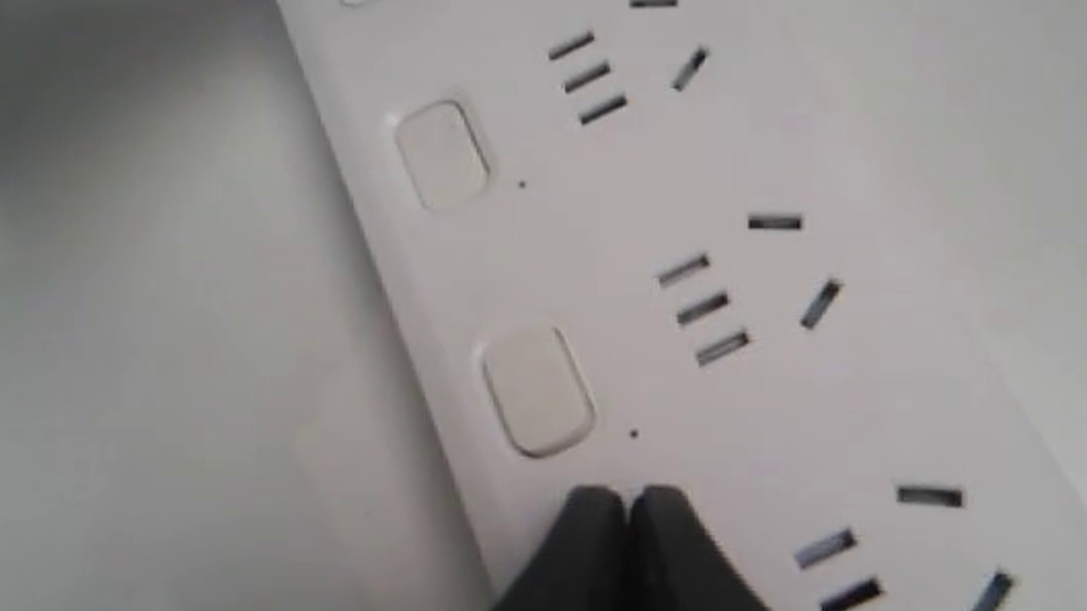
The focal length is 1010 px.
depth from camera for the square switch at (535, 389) 135 millimetres
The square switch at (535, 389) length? 18 millimetres
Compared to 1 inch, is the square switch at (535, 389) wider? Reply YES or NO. NO
